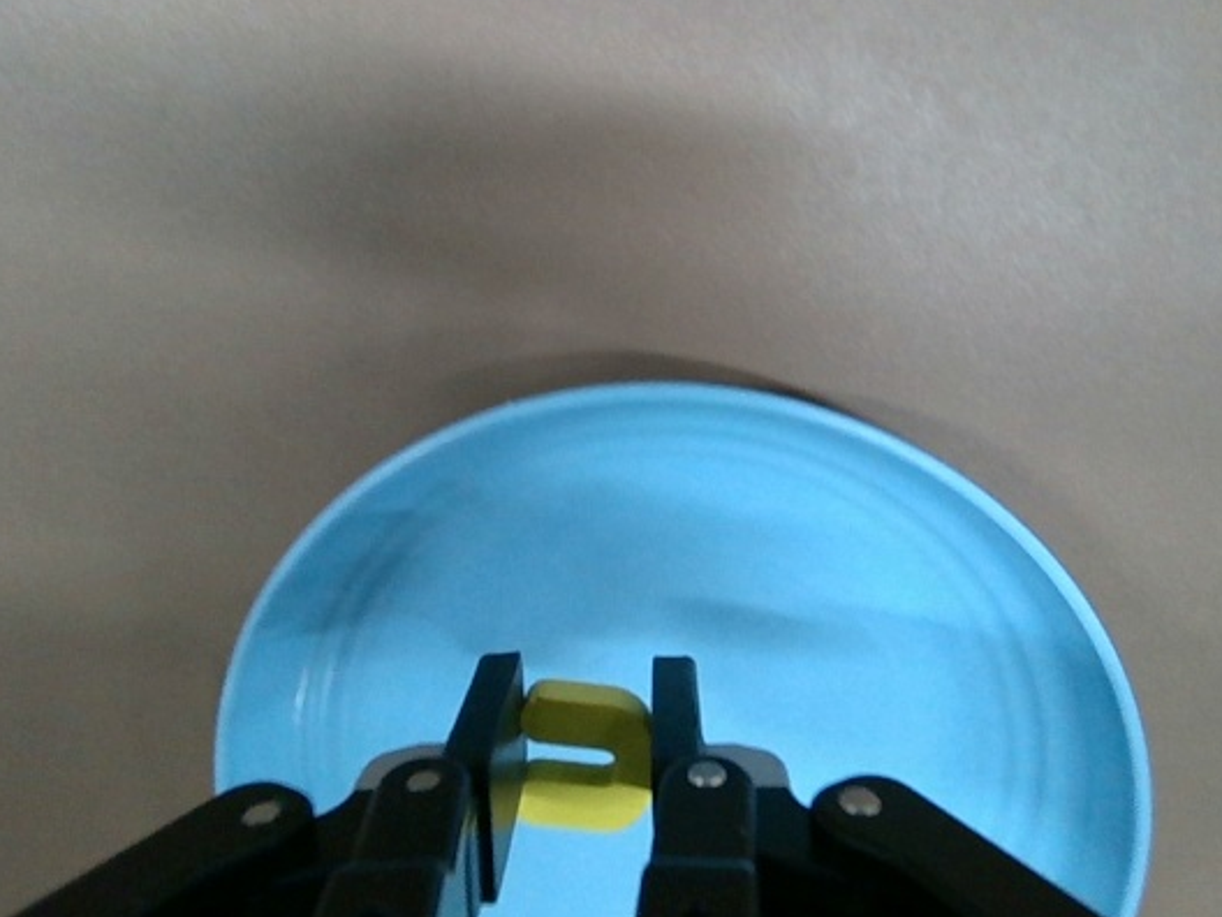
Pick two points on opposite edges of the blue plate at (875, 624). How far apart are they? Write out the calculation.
Physical span ≈ 16.8 cm
Opposite edges: (281, 563), (1128, 683)
Span in the image = √((1128 − 281)² + (683 − 563)²) = 855 px
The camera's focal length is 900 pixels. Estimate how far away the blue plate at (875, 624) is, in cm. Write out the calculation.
Depth = focal length × physical span ÷ span in the image = 900 × 16.8 ÷ 855 = 17.7 cm
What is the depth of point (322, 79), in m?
0.18
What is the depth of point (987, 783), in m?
0.20
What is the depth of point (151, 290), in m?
0.20
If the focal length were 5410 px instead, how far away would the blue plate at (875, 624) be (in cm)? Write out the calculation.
Depth = focal length × physical span ÷ span in the image = 5410 × 16.8 ÷ 855 = 106.3 cm
